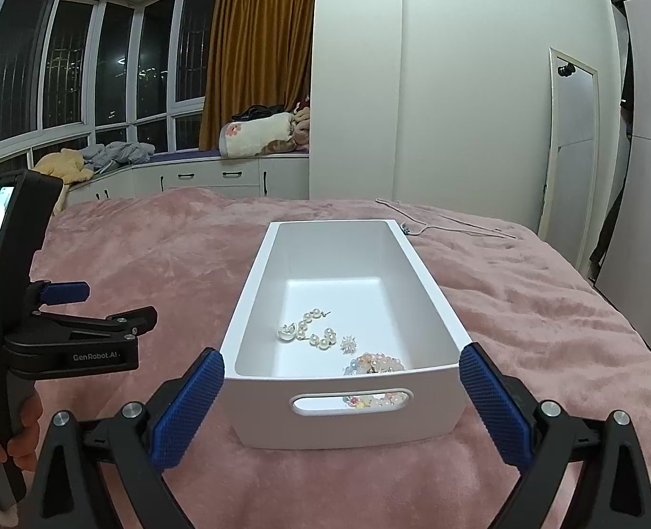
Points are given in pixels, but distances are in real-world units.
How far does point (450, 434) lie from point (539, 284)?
1.106ft

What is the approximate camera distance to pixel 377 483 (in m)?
0.179

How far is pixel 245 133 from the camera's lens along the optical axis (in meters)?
1.514

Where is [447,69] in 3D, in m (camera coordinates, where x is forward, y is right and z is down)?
(1.011, 0.534, -0.884)

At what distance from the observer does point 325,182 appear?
129.5 centimetres

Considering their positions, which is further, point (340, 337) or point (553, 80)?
point (553, 80)

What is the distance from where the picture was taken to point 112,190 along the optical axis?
5.191 ft

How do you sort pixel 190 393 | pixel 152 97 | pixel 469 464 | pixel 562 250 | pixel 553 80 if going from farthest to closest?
pixel 152 97
pixel 562 250
pixel 553 80
pixel 469 464
pixel 190 393

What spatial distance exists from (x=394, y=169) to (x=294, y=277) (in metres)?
0.972

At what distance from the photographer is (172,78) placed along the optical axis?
6.340ft

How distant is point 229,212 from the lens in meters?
0.703

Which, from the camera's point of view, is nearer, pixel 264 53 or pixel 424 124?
pixel 424 124

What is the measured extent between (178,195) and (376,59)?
0.962 meters

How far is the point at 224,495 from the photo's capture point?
167 mm

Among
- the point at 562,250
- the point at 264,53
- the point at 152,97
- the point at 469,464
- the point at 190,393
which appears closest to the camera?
the point at 190,393

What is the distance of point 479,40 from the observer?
91.3cm

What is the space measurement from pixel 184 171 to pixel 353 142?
1180 millimetres

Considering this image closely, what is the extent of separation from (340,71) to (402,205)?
73.7cm

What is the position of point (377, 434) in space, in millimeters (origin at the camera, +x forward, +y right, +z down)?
(203, 40, 137)

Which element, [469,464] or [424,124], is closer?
[469,464]

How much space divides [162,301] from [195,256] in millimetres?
134

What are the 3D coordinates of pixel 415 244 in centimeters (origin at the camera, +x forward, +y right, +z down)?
(53.6, 17.1, -3.8)

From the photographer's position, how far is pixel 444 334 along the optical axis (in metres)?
0.211
